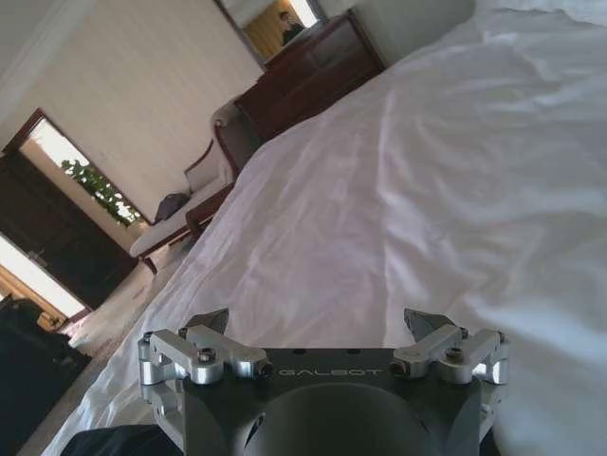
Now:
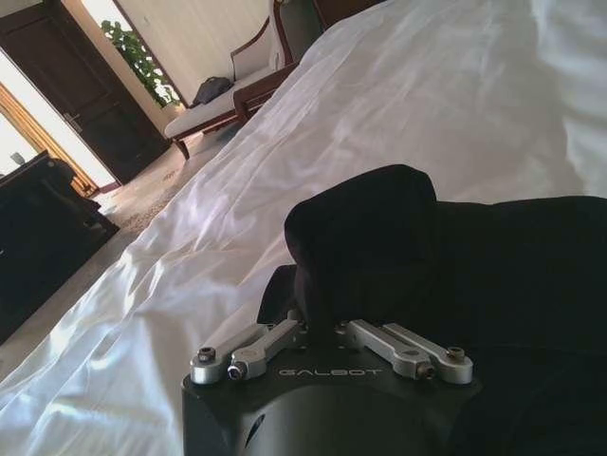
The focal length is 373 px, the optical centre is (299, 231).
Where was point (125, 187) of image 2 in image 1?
[96, 312]
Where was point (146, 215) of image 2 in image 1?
[118, 338]
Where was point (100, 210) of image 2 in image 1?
[70, 342]
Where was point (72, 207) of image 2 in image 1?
[40, 346]
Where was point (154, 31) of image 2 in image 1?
[110, 163]
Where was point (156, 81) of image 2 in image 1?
[118, 204]
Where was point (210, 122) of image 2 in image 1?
[171, 236]
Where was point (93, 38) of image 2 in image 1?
[53, 177]
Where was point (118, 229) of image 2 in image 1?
[90, 359]
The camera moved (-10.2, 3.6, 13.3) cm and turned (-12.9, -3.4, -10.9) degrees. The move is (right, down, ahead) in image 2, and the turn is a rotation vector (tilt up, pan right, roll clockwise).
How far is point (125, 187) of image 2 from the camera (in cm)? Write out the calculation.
Match in image 1: (96, 312)
Lens distortion: small
Without the rotation = (96, 312) rotated by (12.9, 3.4, 10.9) degrees = (123, 190)
Disparity in y = 190 - 187 = 3 px, too small to triangulate
Estimated depth ≈ 439.6 cm
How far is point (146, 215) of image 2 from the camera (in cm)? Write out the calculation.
Match in image 1: (118, 338)
Lens distortion: small
Without the rotation = (118, 338) rotated by (12.9, 3.4, 10.9) degrees = (141, 218)
Disparity in x = 141 - 146 = -5 px, too small to triangulate
Estimated depth ≈ 309.4 cm
